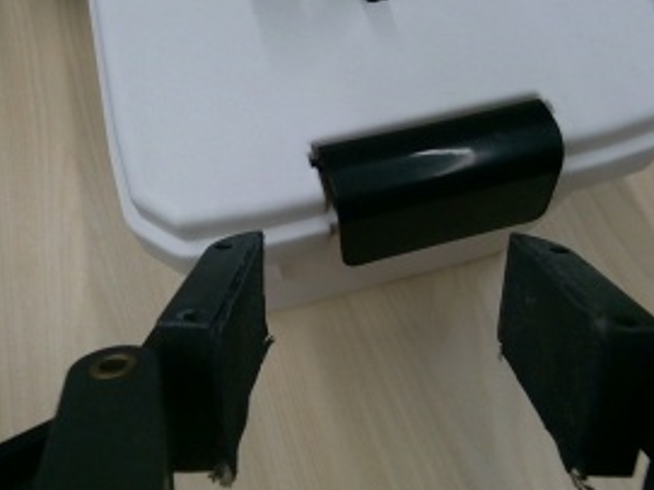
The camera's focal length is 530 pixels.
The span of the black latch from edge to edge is 35 millimeters.
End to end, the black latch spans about 66 millimeters.
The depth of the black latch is 144 millimeters.
